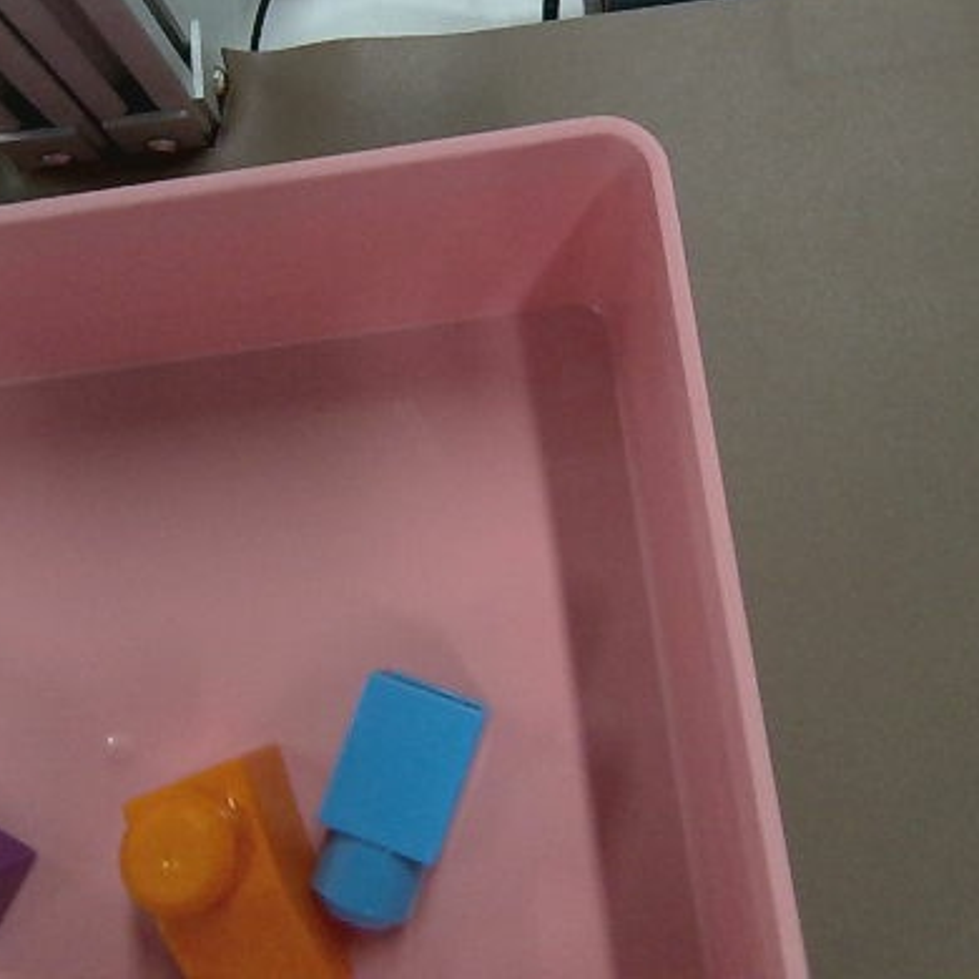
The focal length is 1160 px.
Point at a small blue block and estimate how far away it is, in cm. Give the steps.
Location: (400, 771)
Edge pixels: (347, 923), (432, 686)
Size in the image = √((432 - 347)² + (923 - 686)²) = 252 px
Actual size ≈ 5.9 cm
Depth = focal length · actual size / size in the image = 1160 · 5.9 / 252 = 27.2 cm
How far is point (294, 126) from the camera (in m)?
0.364
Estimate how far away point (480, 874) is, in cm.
30.8
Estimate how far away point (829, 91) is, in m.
0.356
